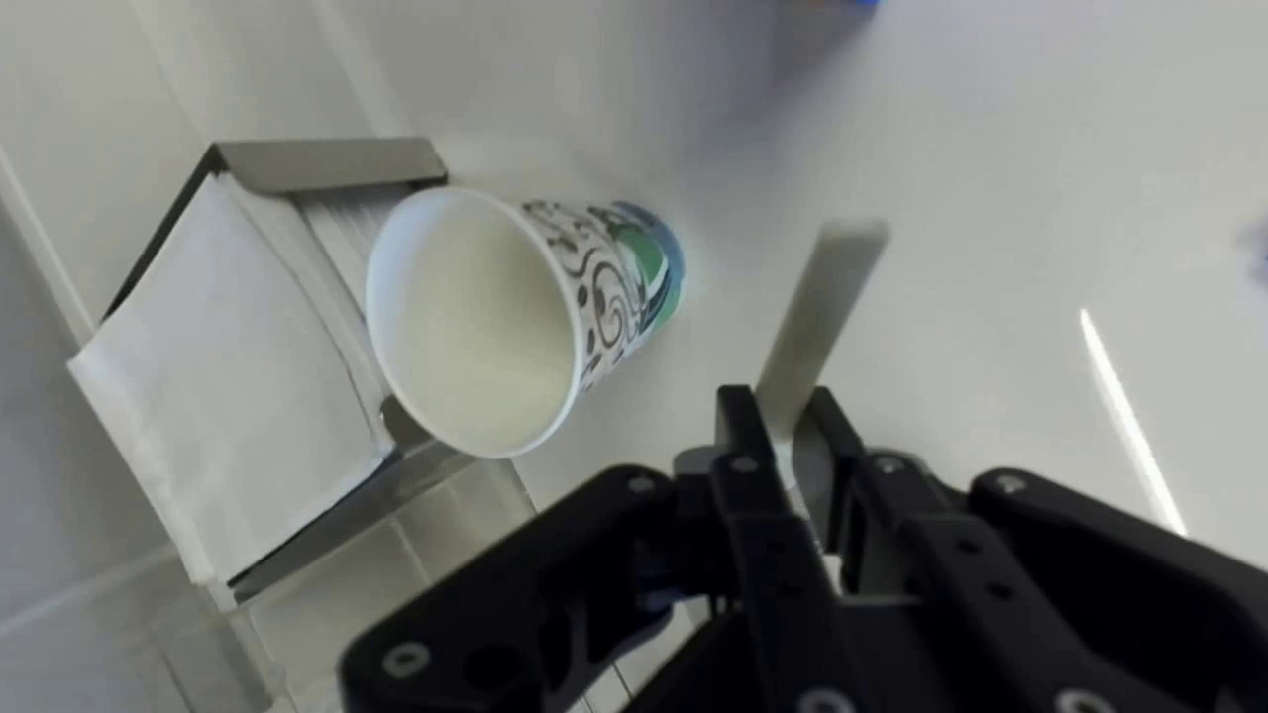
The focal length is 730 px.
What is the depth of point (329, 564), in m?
0.418
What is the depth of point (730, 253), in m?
0.309
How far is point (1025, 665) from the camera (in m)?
0.074
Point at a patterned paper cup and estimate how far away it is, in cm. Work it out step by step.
Location: (521, 290)
Edges: (366, 313), (646, 337)
Size in the image = √((646 − 366)² + (337 − 313)²) = 281 px
Real size ≈ 9.9 cm
Depth = focal length × real size / size in the image = 730 × 9.9 / 281 = 25.7 cm
